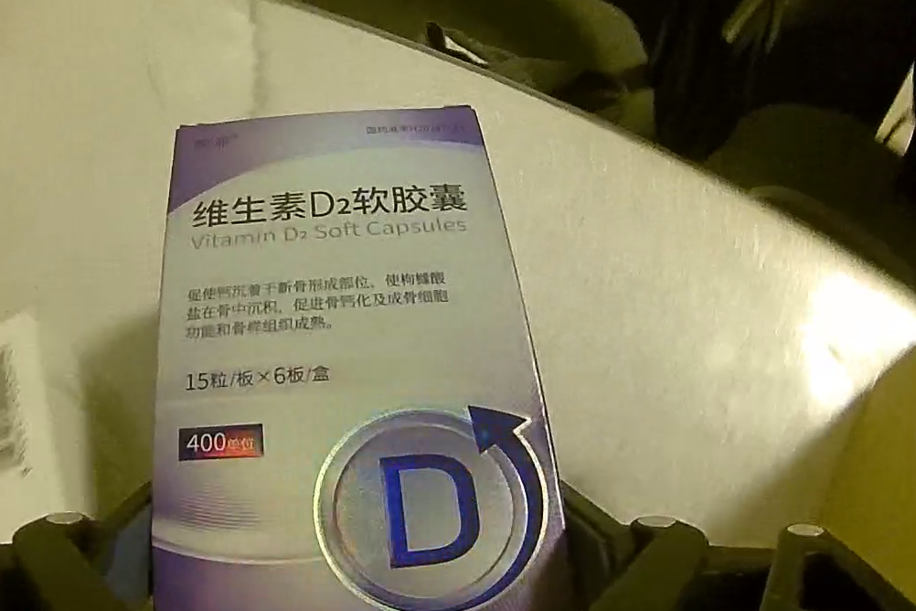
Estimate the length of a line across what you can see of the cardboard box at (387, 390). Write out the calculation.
Real size ~ 6.4 cm
Edges: (156, 397), (540, 386)
Apparent size = sqrt((540 - 156)**2 + (397 - 386)**2) = 384 px
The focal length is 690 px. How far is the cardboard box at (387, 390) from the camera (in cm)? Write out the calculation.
Depth = focal length * real size / apparent size = 690 * 6.4 / 384 = 11.5 cm
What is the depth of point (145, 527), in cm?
10.1
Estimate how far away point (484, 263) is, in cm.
12.3
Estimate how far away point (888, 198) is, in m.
0.544
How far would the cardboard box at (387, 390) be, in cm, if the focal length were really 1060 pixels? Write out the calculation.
Depth = focal length * real size / apparent size = 1060 * 6.4 / 384 = 17.7 cm
